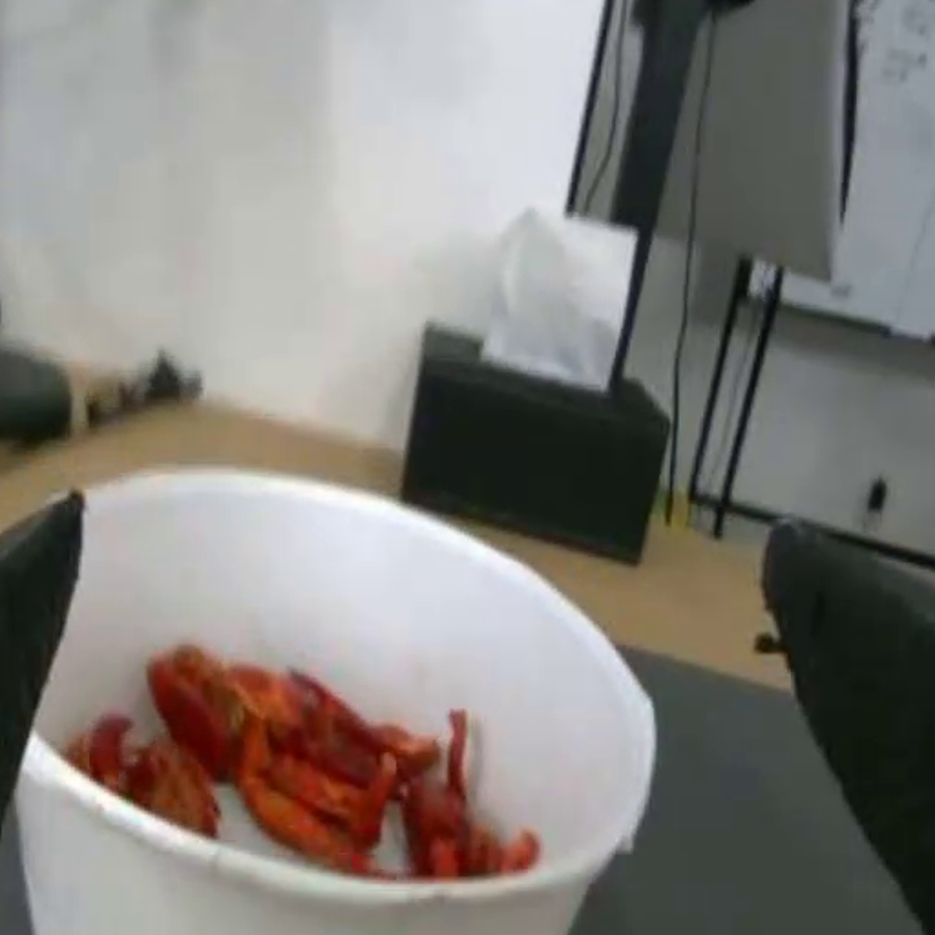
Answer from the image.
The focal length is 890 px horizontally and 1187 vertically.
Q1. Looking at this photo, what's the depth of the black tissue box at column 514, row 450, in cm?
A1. That's 71.0 centimeters.

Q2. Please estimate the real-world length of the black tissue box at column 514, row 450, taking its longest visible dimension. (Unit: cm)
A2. Estimated 19.9 centimeters.

